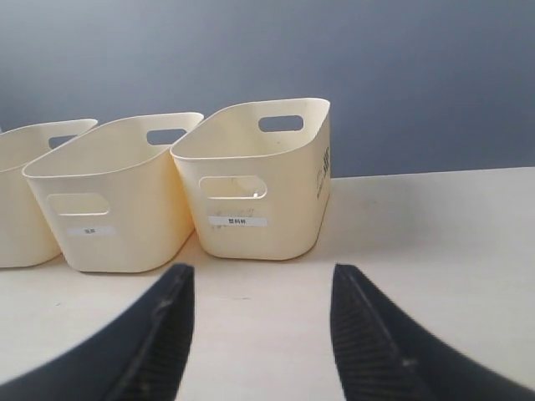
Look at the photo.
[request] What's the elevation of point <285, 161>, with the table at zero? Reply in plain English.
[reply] Point <285, 161> is 13.1 cm above the table.
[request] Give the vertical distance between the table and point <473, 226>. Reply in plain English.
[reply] Measured up from the table, point <473, 226> is at 0.0 cm.
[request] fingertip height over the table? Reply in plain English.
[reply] The fingertips are 21.2 cm off the table.
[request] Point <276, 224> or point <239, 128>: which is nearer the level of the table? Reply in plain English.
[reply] Of point <276, 224> and point <239, 128>, point <276, 224> is lower.
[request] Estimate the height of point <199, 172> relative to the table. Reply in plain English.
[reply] Relative to the table, the height of point <199, 172> is 12.6 cm.
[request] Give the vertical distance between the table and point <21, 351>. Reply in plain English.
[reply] Measured up from the table, point <21, 351> is at 0.0 cm.
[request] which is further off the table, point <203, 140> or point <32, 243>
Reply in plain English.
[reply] Of point <203, 140> and point <32, 243>, point <203, 140> is higher.
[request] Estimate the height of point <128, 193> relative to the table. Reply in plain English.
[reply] Measured up from the table, point <128, 193> is at 11.5 cm.
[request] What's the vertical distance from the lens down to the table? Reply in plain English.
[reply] The camera is 29.0 cm above the table.
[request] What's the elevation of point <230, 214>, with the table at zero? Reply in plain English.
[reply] Relative to the table, the height of point <230, 214> is 7.0 cm.
